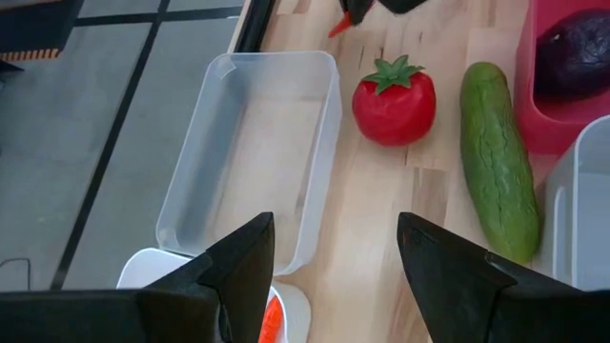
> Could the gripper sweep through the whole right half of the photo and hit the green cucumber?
yes
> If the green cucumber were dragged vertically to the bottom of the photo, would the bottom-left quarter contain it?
no
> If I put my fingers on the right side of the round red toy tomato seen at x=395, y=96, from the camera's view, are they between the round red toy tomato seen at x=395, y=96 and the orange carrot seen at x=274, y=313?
no
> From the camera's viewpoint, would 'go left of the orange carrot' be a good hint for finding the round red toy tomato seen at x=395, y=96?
no
